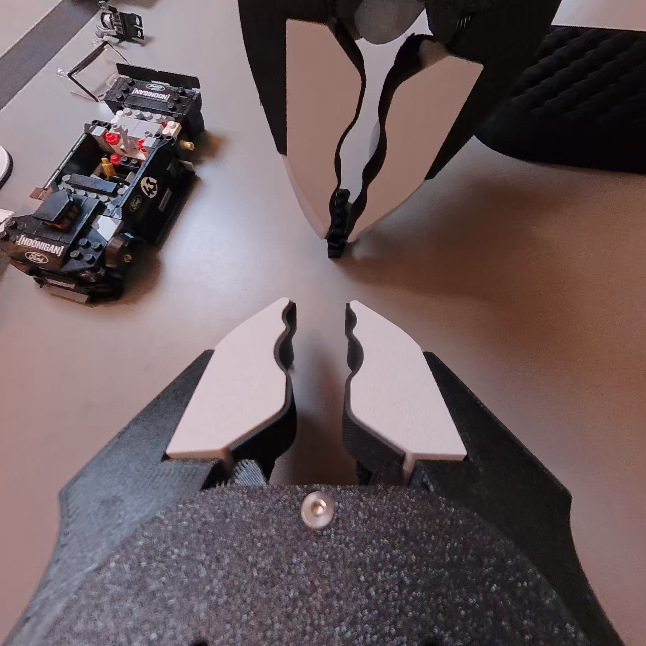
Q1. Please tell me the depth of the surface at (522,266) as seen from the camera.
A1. 17.4cm

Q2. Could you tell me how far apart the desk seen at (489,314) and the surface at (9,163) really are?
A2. 36.8cm

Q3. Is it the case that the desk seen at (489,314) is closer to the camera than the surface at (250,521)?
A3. No

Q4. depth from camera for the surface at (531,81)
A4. 19.7cm

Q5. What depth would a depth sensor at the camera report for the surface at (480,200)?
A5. 19.0cm

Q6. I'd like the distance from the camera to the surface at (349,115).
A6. 10.2cm

